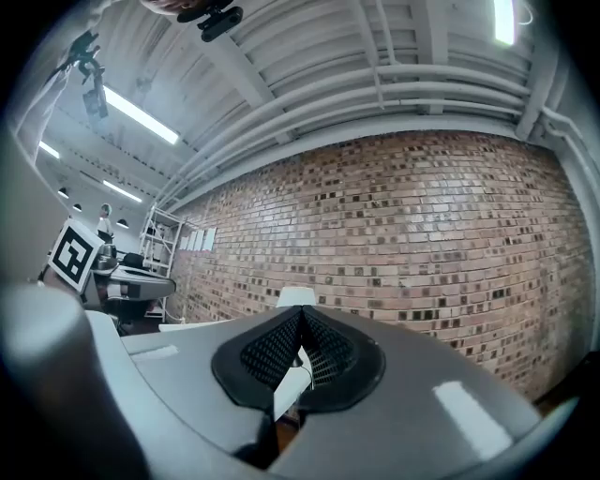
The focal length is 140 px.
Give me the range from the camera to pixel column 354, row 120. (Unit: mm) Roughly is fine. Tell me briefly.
Close to 1192 mm.
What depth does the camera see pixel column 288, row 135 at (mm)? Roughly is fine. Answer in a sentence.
It's 1434 mm away.
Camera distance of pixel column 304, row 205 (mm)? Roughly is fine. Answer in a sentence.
That's 1093 mm.
